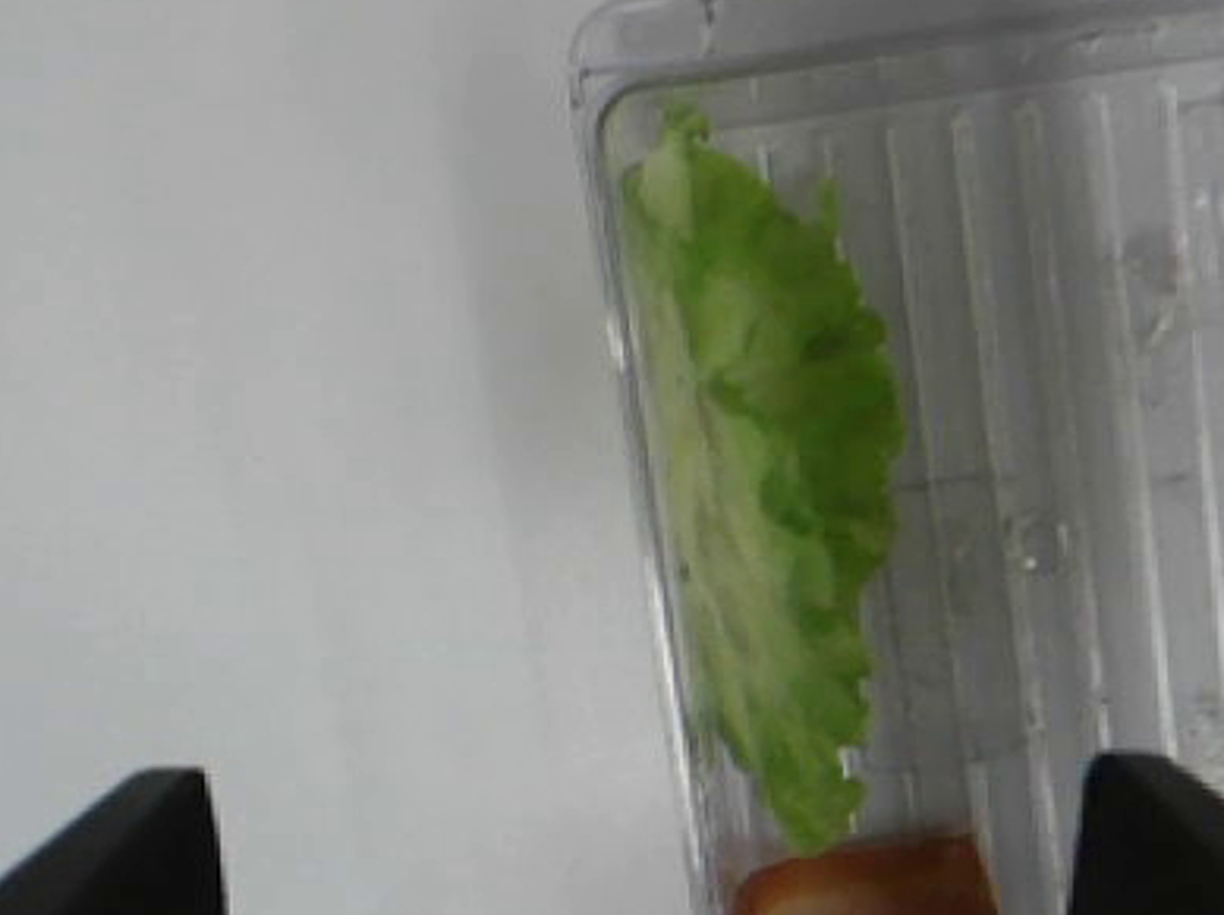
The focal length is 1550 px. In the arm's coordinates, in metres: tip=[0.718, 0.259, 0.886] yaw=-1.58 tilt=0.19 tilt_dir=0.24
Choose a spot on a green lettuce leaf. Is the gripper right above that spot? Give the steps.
Green lettuce leaf: pixel (778, 429)
Spot straight below the gripper: (664, 552)
Error right in the picture ≈ 0.015 m
Error up in the picture ≈ 0.023 m
Picture right, in the arm's axes = (cos(yaw), sin(yaw)) = (cos(-1.58), sin(-1.58)) = (-0.009, -1.000)
Picture up, in the arm's axes = (-sin(yaw), cos(yaw)) = (1.000, -0.009)
Move = error right * picture right + error up * picture up = 0.015 * (-0.009, -1.000) + 0.023 * (1.000, -0.009) = (0.023, -0.015) m
Target = tip + move = (0.718, 0.259) + (0.023, -0.015) = (0.741, 0.244) m
Length of the move = sqrt(0.023^2 + (-0.015)^2) = 0.027 m
Lined up (within 0.02 m)? 0.027 >= 0.02, so no
